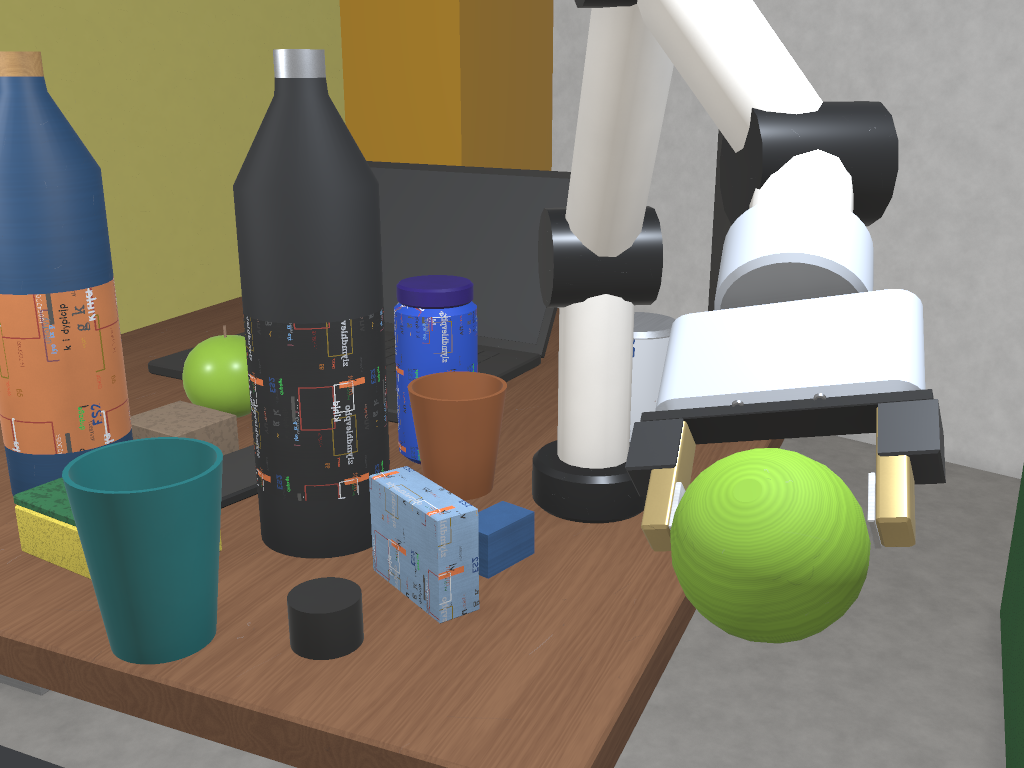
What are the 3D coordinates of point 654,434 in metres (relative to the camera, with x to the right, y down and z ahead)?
(0.062, 0.022, 0.440)

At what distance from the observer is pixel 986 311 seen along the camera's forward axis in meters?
3.011

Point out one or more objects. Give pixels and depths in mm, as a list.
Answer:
- box [425, 542]: 573 mm
- bottle [312, 317]: 607 mm

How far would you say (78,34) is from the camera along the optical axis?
314.4 centimetres

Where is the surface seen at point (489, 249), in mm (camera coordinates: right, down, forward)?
(-25, -150, 1138)

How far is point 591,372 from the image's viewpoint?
68.7 cm

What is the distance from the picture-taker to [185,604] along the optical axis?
533 millimetres

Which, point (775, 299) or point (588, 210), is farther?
point (588, 210)

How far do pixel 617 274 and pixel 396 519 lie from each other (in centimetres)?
21.2

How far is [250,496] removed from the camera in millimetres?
746

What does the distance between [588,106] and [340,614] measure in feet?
1.040

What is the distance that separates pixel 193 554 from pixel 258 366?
14.2 cm

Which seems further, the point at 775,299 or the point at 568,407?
the point at 568,407

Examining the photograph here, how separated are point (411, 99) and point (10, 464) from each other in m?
2.027

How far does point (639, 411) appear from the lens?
783 mm

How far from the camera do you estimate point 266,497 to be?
656 millimetres

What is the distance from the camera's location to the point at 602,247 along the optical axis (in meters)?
0.650
